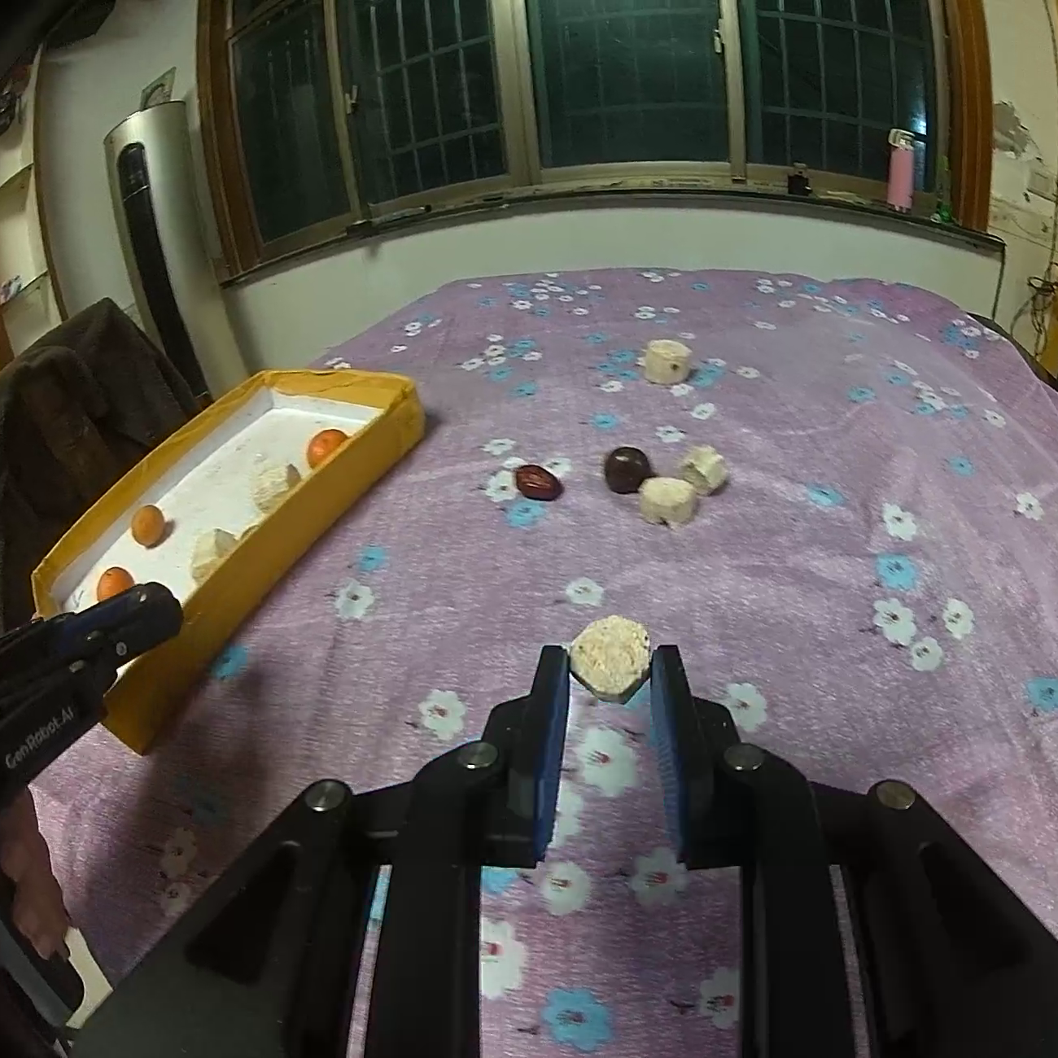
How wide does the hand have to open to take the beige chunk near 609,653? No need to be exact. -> 2cm
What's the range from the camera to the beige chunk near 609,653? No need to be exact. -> 12cm
